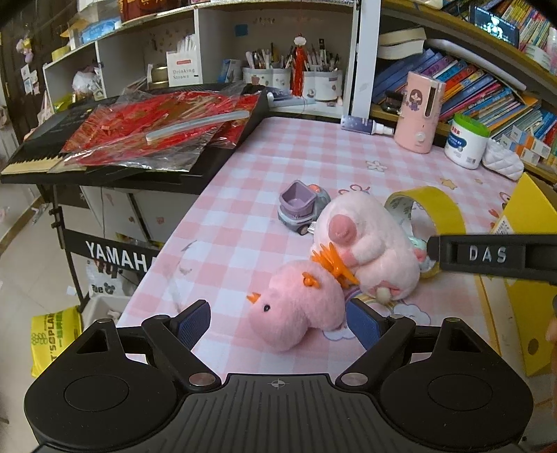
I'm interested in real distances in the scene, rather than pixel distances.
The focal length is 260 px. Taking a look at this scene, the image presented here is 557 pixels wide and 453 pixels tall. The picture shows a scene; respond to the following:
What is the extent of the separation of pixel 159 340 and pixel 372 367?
0.07m

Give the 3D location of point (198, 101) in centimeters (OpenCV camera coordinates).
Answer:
(-16.9, -28.9, 46.7)

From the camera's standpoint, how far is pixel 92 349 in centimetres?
7.0

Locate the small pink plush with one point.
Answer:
(296,306)

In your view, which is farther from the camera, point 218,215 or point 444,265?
point 218,215

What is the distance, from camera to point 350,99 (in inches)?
20.95

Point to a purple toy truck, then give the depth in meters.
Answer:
[301,207], 0.264 meters

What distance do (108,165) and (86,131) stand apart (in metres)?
0.29

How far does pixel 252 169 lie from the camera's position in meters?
0.39

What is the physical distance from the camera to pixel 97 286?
96.0 cm

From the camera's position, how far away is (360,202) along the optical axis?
20.3 cm

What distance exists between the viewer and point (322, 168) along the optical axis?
393 millimetres

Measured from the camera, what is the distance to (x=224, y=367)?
0.18 metres

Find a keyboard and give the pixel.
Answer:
(42,153)

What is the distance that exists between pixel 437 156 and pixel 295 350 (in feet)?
1.65

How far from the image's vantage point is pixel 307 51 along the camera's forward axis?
0.61 metres

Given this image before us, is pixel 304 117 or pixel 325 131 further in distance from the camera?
pixel 304 117

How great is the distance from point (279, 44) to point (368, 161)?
1.836 ft

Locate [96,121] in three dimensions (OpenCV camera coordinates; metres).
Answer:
(-0.441, -0.287, 0.461)

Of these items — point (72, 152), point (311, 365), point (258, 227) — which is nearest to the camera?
point (311, 365)
